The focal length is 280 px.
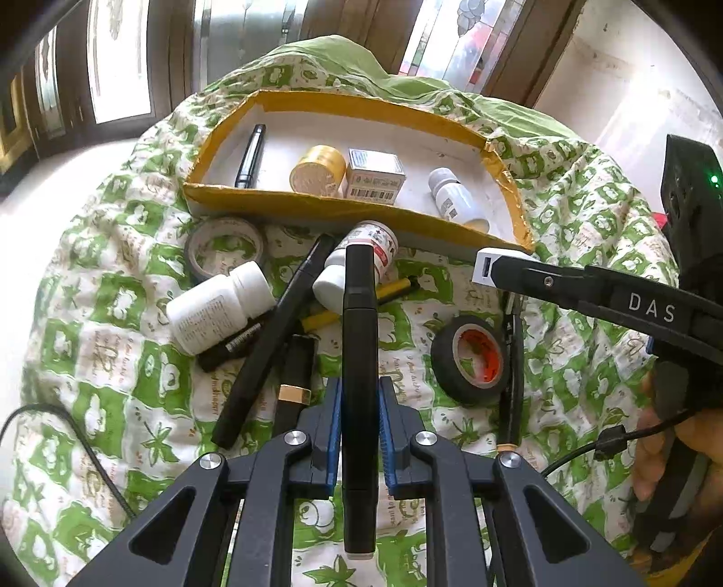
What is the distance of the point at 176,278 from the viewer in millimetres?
148

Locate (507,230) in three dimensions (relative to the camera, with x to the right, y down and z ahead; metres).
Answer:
(0.151, -0.082, 0.242)

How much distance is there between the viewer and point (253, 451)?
124 millimetres

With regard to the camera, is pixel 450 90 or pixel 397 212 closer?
pixel 397 212

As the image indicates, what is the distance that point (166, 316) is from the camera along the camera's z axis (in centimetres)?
13.5

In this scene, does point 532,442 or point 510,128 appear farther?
point 510,128

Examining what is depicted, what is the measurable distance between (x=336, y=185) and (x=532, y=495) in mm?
216

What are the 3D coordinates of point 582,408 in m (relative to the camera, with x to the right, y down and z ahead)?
(0.193, 0.083, 0.169)

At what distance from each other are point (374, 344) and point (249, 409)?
0.075 meters

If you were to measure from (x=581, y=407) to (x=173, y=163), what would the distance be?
421mm

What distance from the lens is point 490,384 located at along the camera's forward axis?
0.167 meters

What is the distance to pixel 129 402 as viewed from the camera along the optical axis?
10.6 cm

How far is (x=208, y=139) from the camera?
177 mm

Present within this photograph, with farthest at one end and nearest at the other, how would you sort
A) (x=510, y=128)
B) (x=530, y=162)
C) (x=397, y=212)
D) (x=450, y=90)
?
(x=510, y=128)
(x=450, y=90)
(x=530, y=162)
(x=397, y=212)

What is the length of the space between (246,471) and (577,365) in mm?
243

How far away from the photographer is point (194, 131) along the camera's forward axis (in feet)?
0.742

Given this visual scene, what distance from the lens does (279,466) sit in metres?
0.066
